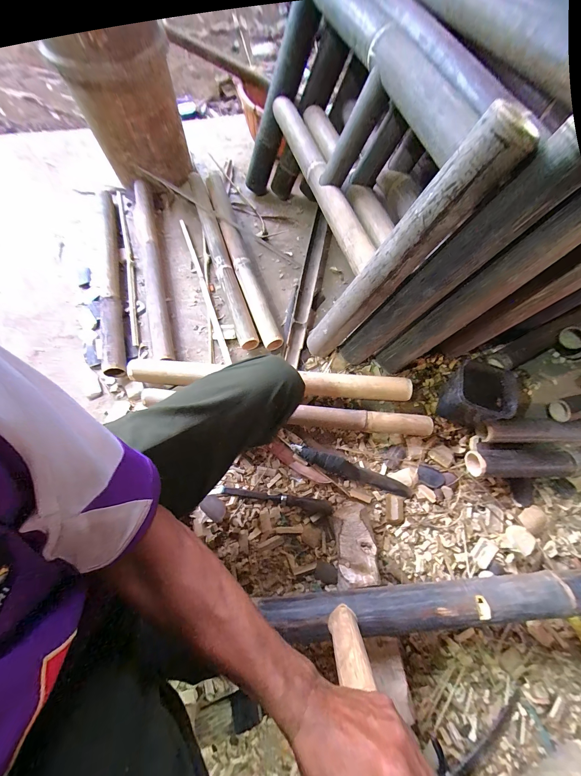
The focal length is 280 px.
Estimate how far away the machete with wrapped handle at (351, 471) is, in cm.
63.1
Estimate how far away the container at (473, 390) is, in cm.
64.4
